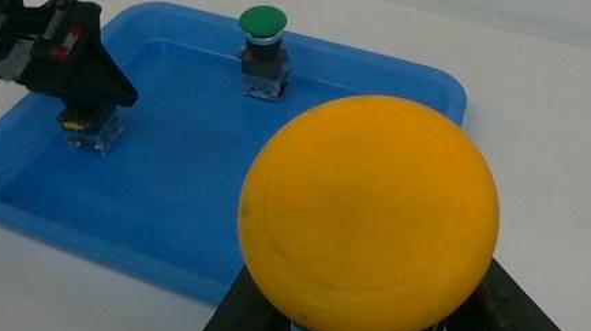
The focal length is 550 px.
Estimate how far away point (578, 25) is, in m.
0.563
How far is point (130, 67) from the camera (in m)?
0.489
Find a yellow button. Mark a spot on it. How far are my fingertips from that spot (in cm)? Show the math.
Where the fingertips would meet: pixel (362, 244), depth ~ 10.1 cm
Yellow button: pixel (369, 215), depth ~ 7.0 cm
Forward = object depth - fingertip depth = 7.0 - 10.1 = -3.1 cm
Right of the fingertips ~ -0.2 cm
Down from the fingertips ~ -1.1 cm
Distance = sqrt(forward**2 + right**2 + down**2) = sqrt((-3.1)**2 + (-0.2)**2 + (-1.1)**2) = 3.3 cm
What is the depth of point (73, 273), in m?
0.342
